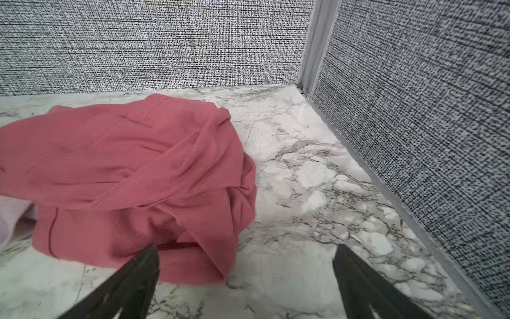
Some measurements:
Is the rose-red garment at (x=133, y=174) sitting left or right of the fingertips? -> I'd say left.
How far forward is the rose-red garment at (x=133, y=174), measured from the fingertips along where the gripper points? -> 2.1 inches from the fingertips.
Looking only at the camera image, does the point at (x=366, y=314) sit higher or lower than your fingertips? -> In the camera image, the point at (x=366, y=314) appears lower than the fingertips.
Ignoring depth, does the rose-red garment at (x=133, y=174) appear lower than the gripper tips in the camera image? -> No.
